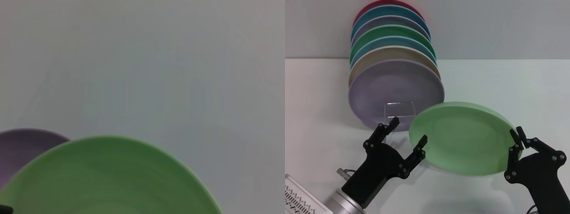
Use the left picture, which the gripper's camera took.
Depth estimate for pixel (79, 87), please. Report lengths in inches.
Estimated at 24.3 inches.
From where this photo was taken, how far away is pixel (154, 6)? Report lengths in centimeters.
65.3 centimeters.
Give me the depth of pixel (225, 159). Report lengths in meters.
I'd estimate 0.555 meters.
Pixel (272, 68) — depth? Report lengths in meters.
It's roughly 0.590 meters from the lens.
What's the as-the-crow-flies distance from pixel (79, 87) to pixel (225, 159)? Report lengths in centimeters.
About 29.2 centimeters apart.
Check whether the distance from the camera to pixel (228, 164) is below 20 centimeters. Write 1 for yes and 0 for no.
0
